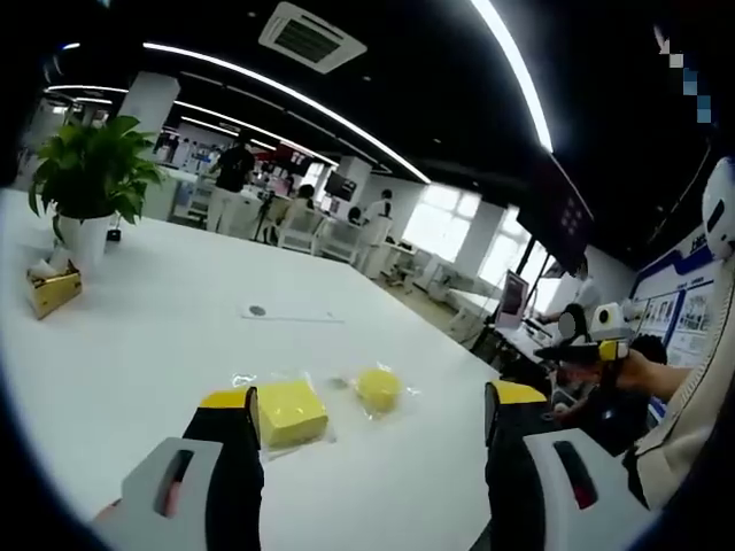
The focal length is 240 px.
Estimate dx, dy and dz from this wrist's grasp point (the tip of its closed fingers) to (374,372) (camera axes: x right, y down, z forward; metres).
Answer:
(0.007, 0.129, 0.303)

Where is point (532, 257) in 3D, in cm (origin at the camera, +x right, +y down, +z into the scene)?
(322.0, -36.3, 412.9)

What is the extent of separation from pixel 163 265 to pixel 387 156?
626.8 centimetres

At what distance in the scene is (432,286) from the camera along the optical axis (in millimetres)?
5259

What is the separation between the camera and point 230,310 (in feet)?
1.50

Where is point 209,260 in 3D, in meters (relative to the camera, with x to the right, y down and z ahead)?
(-0.500, -0.048, 0.625)

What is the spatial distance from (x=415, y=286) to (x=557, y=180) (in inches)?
192.77

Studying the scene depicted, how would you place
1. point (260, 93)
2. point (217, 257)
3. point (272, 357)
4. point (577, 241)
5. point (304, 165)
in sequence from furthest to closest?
point (260, 93) > point (304, 165) > point (577, 241) > point (217, 257) > point (272, 357)

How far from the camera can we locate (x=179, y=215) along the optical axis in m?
2.34

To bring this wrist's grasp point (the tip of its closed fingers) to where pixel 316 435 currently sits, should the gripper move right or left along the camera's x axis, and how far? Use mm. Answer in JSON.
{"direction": "left", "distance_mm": 74}

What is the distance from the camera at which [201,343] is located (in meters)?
0.32

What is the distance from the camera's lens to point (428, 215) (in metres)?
5.86

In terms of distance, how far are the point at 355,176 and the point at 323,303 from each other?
651.3cm

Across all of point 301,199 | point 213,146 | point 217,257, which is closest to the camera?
point 217,257

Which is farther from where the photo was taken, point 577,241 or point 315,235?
point 315,235

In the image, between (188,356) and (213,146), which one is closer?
(188,356)

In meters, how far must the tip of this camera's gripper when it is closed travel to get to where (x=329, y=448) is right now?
0.23

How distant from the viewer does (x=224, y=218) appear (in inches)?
94.02

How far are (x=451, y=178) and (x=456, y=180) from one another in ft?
0.42

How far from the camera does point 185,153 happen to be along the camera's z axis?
3.49m

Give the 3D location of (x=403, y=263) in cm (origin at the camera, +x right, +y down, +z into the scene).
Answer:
(66.9, -26.4, 518.5)

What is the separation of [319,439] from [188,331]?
0.939 feet

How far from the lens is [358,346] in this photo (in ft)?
1.89

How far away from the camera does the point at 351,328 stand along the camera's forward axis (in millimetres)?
646

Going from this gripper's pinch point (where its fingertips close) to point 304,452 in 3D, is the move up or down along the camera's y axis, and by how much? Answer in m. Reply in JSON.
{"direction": "down", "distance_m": 0.174}

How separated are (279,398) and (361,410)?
155mm

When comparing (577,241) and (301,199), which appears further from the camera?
(301,199)
